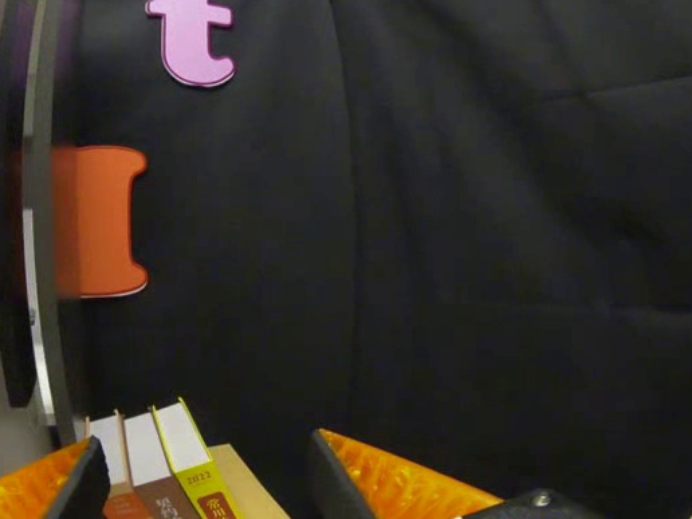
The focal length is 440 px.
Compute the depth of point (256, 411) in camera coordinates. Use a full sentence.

The camera sees point (256, 411) at a depth of 93.6 centimeters.

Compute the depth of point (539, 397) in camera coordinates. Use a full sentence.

The camera sees point (539, 397) at a depth of 72.3 centimeters.

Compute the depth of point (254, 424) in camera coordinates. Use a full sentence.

The camera sees point (254, 424) at a depth of 93.6 centimeters.

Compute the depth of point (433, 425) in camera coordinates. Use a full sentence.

The camera sees point (433, 425) at a depth of 87.5 centimeters.

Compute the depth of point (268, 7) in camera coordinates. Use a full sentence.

The camera sees point (268, 7) at a depth of 89.5 centimeters.

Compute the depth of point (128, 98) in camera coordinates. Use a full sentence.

The camera sees point (128, 98) at a depth of 74.5 centimeters.

